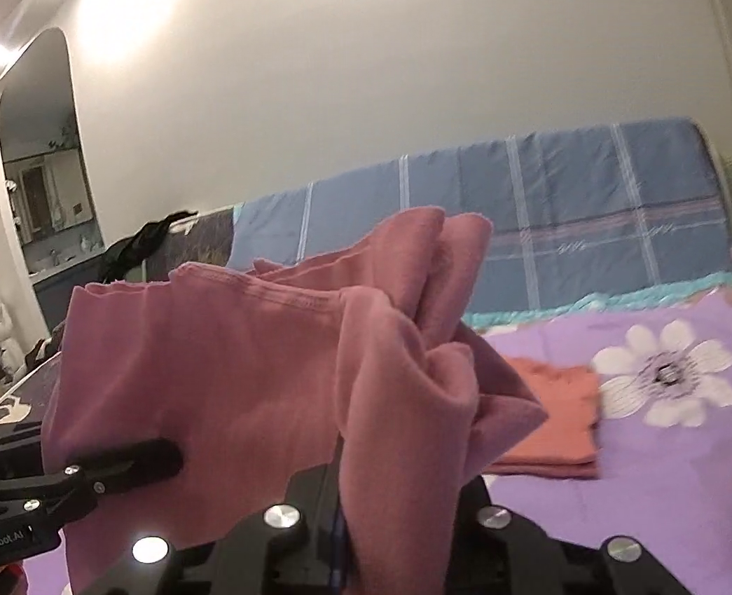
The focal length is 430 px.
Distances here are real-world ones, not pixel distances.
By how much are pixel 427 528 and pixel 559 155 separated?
46.64 inches

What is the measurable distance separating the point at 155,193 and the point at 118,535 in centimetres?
187.6

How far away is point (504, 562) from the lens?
0.212ft

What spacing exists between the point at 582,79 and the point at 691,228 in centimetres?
59.3

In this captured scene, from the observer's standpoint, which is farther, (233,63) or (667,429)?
(233,63)

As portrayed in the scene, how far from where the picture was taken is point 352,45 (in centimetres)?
129.7

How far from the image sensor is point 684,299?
0.729 meters

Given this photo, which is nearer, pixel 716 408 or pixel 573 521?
pixel 573 521

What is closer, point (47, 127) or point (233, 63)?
point (233, 63)

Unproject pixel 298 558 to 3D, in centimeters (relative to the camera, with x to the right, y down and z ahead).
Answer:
(-1.3, 4.8, 6.9)

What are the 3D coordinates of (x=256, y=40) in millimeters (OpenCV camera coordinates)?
(-421, -970, 1385)

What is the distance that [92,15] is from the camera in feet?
5.050

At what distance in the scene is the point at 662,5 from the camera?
921mm

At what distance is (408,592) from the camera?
0.066 meters

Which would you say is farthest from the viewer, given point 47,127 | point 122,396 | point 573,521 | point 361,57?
point 47,127

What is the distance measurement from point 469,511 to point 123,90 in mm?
2194

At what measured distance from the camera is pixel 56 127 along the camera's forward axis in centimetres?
310.7

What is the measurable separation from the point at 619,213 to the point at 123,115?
2.029 meters

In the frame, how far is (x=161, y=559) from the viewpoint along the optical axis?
0.061 m

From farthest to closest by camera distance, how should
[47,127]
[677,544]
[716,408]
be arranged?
[47,127]
[716,408]
[677,544]

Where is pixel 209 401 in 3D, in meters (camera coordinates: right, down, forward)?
(-0.066, 0.043, 0.168)

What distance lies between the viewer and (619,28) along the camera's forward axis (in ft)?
3.316

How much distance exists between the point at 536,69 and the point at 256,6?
1048mm
